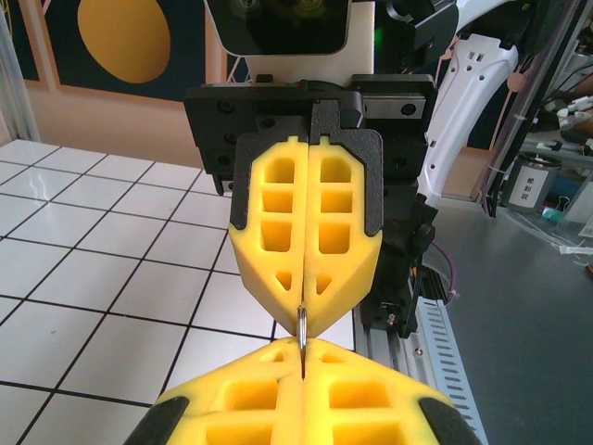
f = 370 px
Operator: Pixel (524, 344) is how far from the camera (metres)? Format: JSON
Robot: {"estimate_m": 0.478}
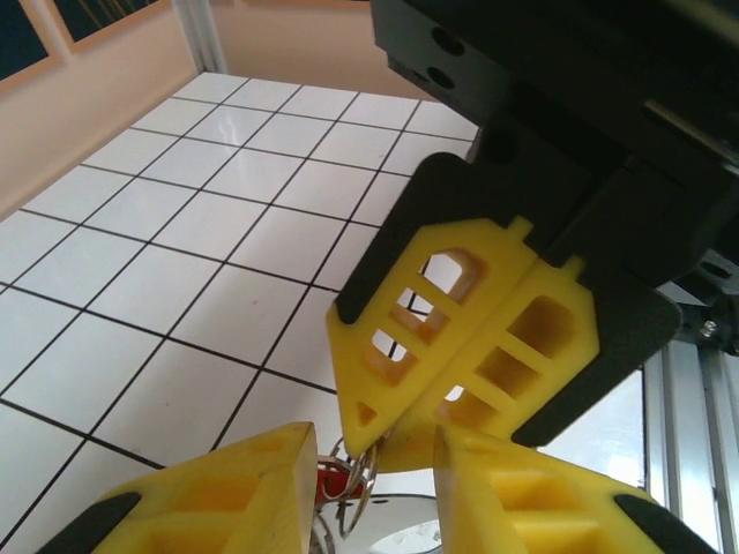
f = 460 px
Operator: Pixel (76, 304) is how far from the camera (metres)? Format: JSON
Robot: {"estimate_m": 0.448}
